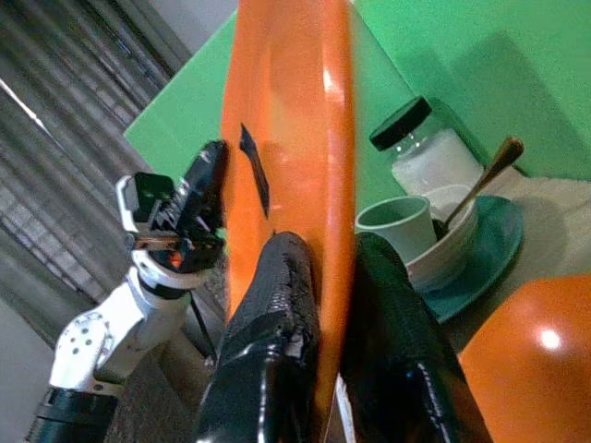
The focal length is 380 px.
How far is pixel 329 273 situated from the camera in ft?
0.218

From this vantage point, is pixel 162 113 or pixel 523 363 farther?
pixel 162 113

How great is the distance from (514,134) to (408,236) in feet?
0.536

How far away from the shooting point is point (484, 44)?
1.115ft

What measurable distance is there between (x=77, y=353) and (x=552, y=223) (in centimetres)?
45.0

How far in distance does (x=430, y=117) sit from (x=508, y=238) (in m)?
0.246

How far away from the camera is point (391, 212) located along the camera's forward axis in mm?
443

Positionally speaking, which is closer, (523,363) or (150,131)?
(523,363)

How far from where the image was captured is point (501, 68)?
341 millimetres

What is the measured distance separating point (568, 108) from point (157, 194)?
33.6 centimetres

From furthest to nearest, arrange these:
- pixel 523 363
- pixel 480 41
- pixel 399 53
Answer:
pixel 399 53 > pixel 480 41 > pixel 523 363

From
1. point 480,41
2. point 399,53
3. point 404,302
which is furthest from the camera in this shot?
point 399,53

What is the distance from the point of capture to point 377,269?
0.071 m

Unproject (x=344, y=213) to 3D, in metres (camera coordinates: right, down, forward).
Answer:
(0.009, -0.001, 0.066)

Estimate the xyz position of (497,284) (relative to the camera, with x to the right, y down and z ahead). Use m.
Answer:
(0.184, 0.062, 0.342)

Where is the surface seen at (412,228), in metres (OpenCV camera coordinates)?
(0.123, 0.012, 0.397)

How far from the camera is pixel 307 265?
0.075 meters

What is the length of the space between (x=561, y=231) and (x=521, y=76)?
144 millimetres

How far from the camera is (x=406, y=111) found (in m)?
0.530

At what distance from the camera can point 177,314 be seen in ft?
1.109

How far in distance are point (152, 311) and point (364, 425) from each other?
29.0 centimetres

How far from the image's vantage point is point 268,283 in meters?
0.069

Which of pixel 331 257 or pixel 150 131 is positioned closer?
pixel 331 257
